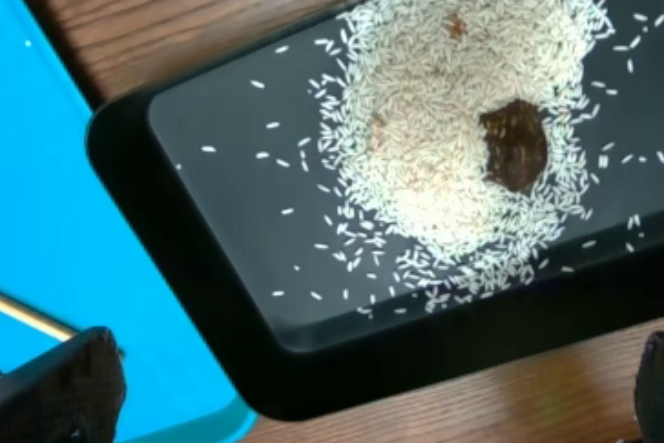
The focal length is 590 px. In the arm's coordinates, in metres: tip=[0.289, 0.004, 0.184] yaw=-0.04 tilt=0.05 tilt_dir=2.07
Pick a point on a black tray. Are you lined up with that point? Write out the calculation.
Black tray: pixel (201, 199)
Where the gripper would land: (389, 64)
Gap right in the picture: about -0.095 m
Gap up in the picture: about -0.073 m
Picture right, in the arm's axes = (cos(yaw), sin(yaw)) = (cos(-0.04), sin(-0.04)) = (0.999, -0.040)
Picture up, in the arm's axes = (-sin(yaw), cos(yaw)) = (0.040, 0.999)
Move = gap right * picture right + gap up * picture up = -0.095 * (0.999, -0.040) + (-0.073) * (0.040, 0.999) = (-0.098, -0.069) m
Goal = tip + move = (0.289, 0.004) + (-0.098, -0.069) = (0.191, -0.065) m
Length of the move = sqrt((-0.098)^2 + (-0.069)^2) = 0.120 m
Lined up (within 0.02 m)? 0.120 >= 0.02, so no
